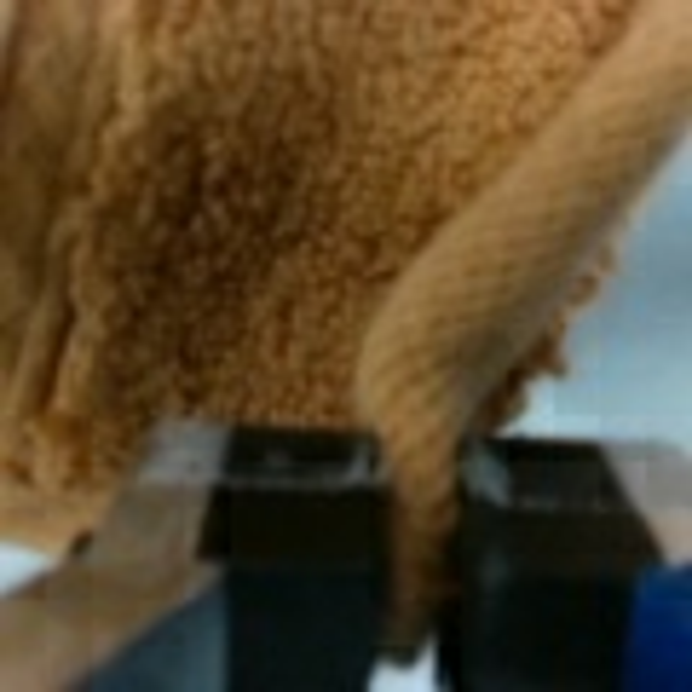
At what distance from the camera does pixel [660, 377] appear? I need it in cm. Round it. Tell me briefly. About 12 cm.
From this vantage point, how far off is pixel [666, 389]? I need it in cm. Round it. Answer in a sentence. The camera is 12 cm from pixel [666, 389].
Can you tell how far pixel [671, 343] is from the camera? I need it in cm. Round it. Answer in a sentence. It's roughly 12 cm from the lens.
